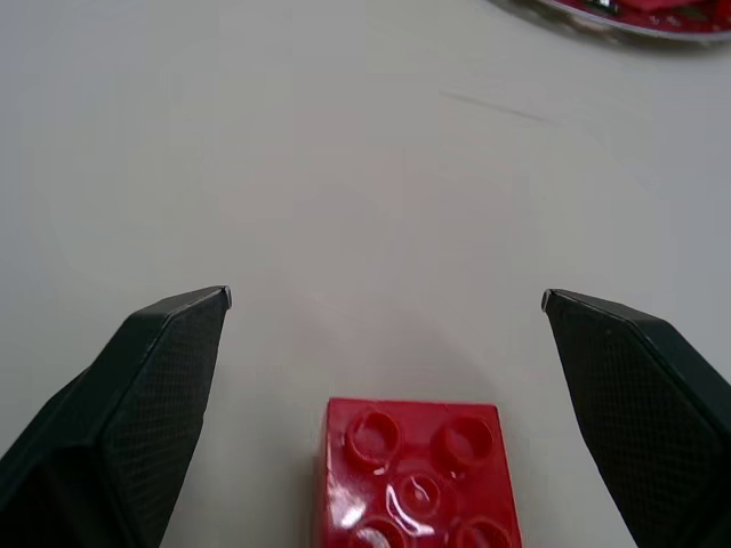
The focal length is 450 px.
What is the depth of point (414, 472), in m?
0.09
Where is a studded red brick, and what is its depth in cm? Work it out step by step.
Pixel: (416, 475)
Endpoints: (324, 472), (508, 472)
Size in pixels = 508 − 324 = 184 px
Physical size ≈ 3.7 cm
Depth = focal length × physical size ÷ size in pixels = 450 × 3.7 ÷ 184 = 9.0 cm
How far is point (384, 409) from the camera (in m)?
0.09
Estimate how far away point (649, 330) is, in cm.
6.9
